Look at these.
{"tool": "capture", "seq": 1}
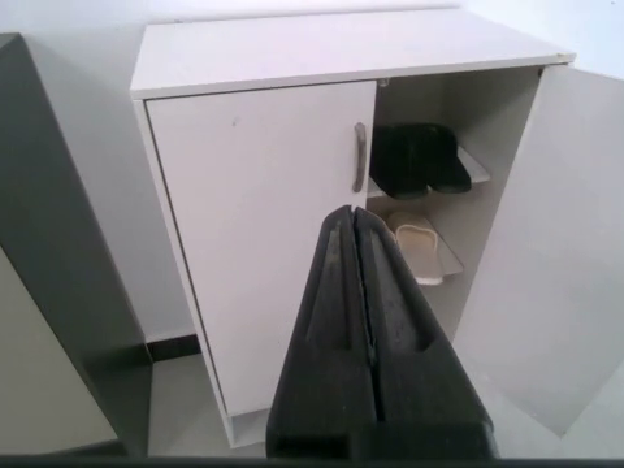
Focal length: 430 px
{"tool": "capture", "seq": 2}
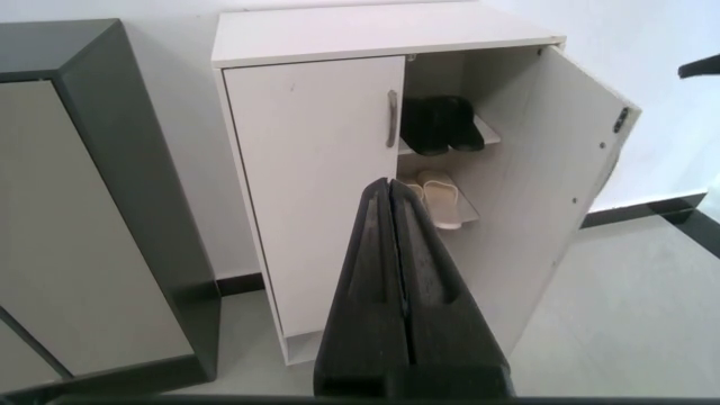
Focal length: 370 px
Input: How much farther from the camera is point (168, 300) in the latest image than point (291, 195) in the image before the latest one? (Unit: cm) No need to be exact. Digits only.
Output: 15
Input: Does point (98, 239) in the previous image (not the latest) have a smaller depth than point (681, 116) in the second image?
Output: Yes.
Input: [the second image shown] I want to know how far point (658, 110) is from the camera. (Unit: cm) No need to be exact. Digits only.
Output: 109
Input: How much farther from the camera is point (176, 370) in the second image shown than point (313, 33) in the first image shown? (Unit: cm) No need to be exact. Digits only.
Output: 27
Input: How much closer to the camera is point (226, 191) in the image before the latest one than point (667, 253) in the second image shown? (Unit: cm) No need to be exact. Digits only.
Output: 72
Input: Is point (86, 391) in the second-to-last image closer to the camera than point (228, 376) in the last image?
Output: Yes.
